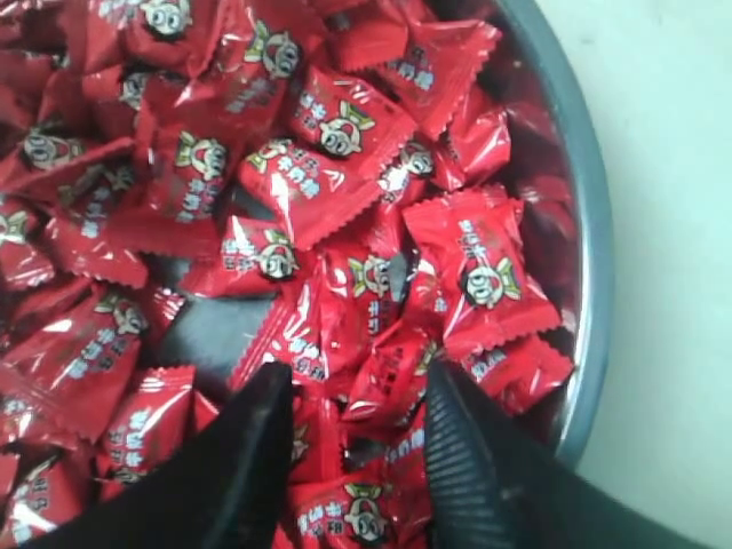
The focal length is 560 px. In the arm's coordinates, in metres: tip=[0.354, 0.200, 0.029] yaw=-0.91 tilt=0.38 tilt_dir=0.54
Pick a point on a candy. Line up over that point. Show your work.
Candy: pixel (389, 383)
Spot straight below the gripper: (355, 375)
Offset right in the picture: about 0.009 m
Offset up in the picture: about -0.002 m
Picture right, in the arm's axes = (cos(yaw), sin(yaw)) = (cos(-0.91), sin(-0.91)) = (0.614, -0.790)
Picture up, in the arm's axes = (-sin(yaw), cos(yaw)) = (0.790, 0.614)
Move = offset right * picture right + offset up * picture up = 0.009 * (0.614, -0.790) + (-0.002) * (0.790, 0.614) = (0.004, -0.008) m
Goal = tip + move = (0.354, 0.200) + (0.004, -0.008) = (0.358, 0.192) m
Distance to move = sqrt(0.004^2 + (-0.008)^2) = 0.009 m
Already lined up (within 0.02 m)? 0.009 < 0.02, so yes
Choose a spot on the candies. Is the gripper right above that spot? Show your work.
Candies: pixel (333, 137)
Spot straight below the gripper: (355, 375)
Offset right in the picture: about -0.007 m
Offset up in the picture: about 0.063 m
Picture right, in the arm's axes = (cos(yaw), sin(yaw)) = (cos(-0.91), sin(-0.91)) = (0.614, -0.790)
Picture up, in the arm's axes = (-sin(yaw), cos(yaw)) = (0.790, 0.614)
Move = offset right * picture right + offset up * picture up = -0.007 * (0.614, -0.790) + 0.063 * (0.790, 0.614) = (0.045, 0.044) m
Goal = tip + move = (0.354, 0.200) + (0.045, 0.044) = (0.399, 0.244) m
Distance to move = sqrt(0.045^2 + 0.044^2) = 0.063 m
Lined up (within 0.02 m)? 0.063 >= 0.02, so no
